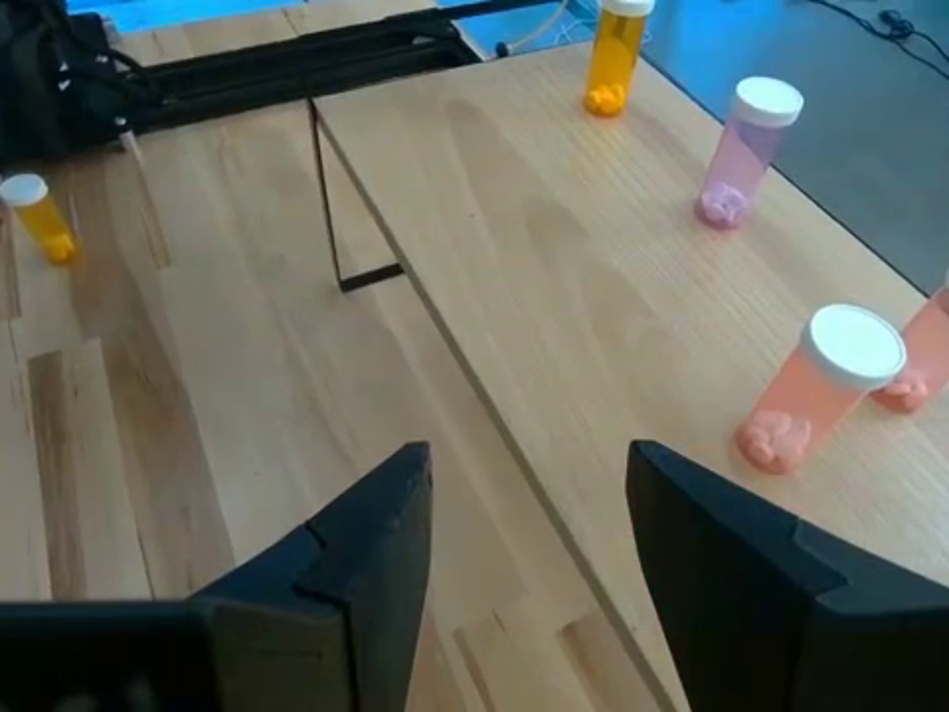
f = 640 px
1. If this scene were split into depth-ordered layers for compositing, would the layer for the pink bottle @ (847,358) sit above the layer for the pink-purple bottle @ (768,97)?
yes
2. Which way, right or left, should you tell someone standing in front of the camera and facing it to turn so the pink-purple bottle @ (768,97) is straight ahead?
left
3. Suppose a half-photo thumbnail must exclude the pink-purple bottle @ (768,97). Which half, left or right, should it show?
left
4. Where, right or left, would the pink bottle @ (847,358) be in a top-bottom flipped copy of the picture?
right
